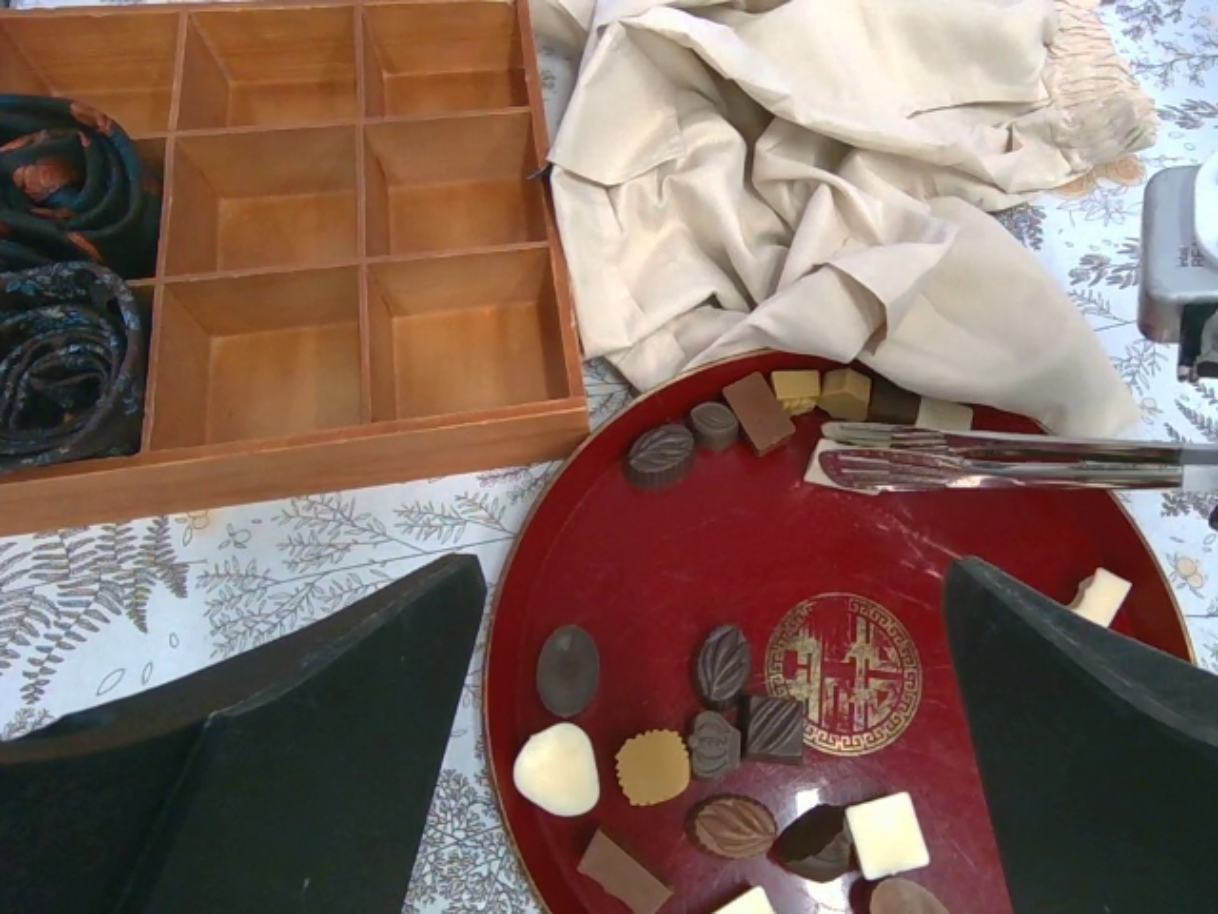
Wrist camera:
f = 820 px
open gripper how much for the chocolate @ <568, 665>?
Looks like 0.9 inches.
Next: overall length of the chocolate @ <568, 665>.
1.4 inches, roughly.
